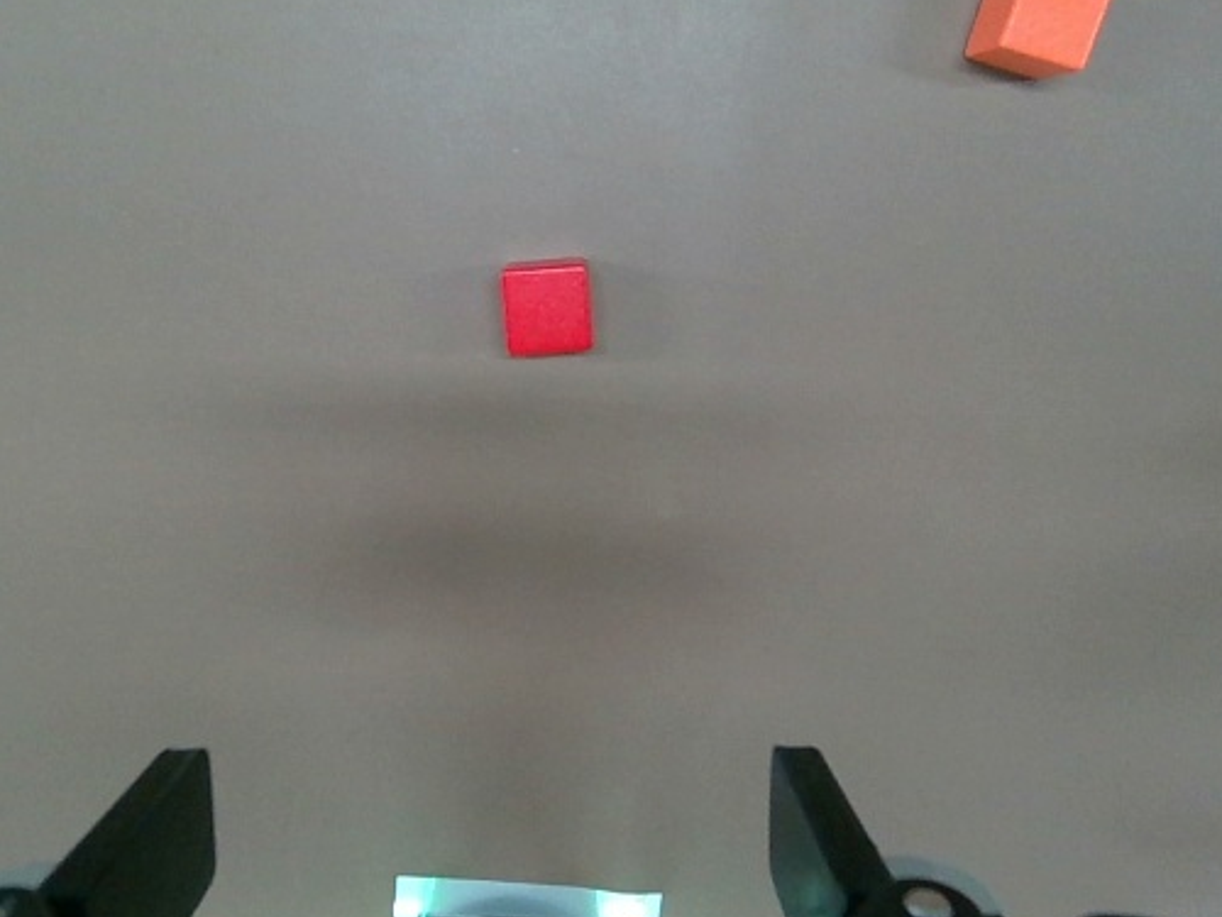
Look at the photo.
If the orange-red cube at (x=1042, y=8) and the red block at (x=548, y=309) got mixed up and traded places, where would the red block at (x=548, y=309) sit relative to the orange-red cube at (x=1042, y=8) afterward, right or left?
right
Between the red block at (x=548, y=309) and the orange-red cube at (x=1042, y=8), which would max() with key set to pixel x return, the red block at (x=548, y=309) or the orange-red cube at (x=1042, y=8)?
the orange-red cube
